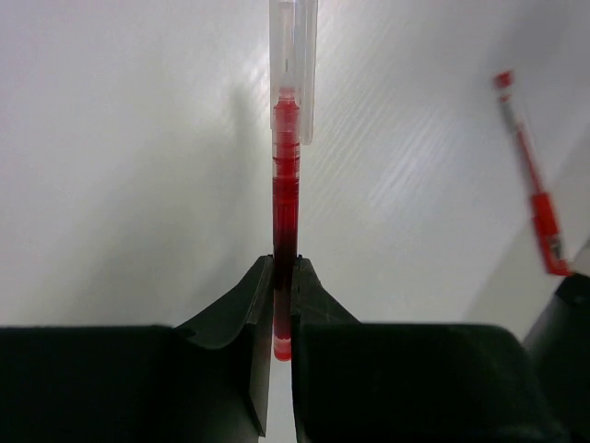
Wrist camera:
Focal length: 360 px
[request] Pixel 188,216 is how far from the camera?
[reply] 0.195 m
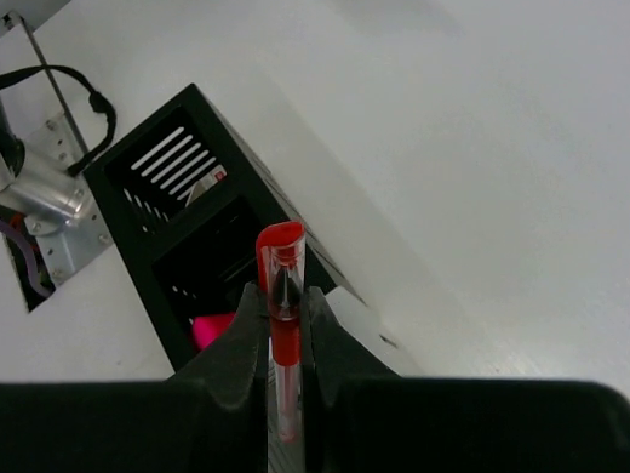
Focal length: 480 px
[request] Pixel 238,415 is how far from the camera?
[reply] 0.061 m
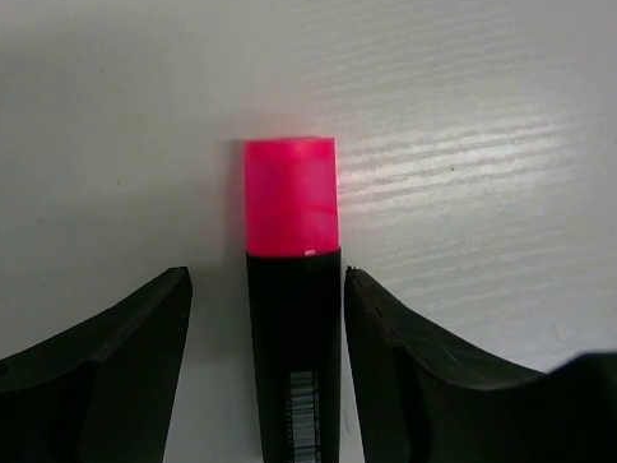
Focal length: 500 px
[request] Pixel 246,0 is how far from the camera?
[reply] 0.138 m
